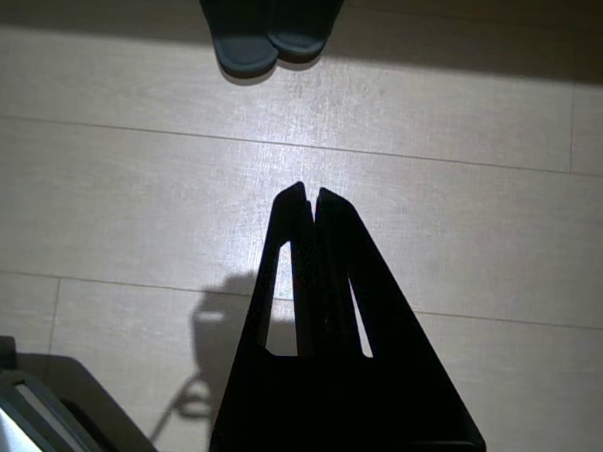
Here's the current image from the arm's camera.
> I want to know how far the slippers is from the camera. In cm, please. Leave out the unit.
62.1
